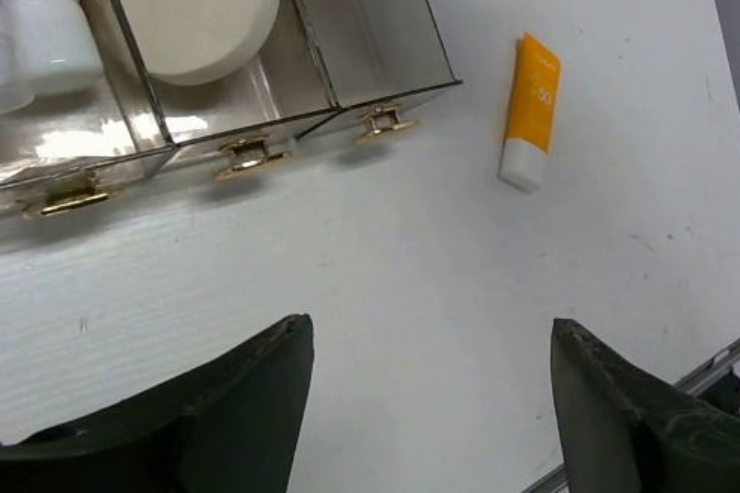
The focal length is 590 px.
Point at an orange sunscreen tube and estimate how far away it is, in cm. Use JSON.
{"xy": [540, 66], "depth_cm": 44.4}
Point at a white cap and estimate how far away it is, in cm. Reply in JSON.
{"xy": [59, 54], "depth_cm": 23.8}
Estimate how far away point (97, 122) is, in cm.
28.0
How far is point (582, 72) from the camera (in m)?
0.49
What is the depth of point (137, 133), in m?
0.29
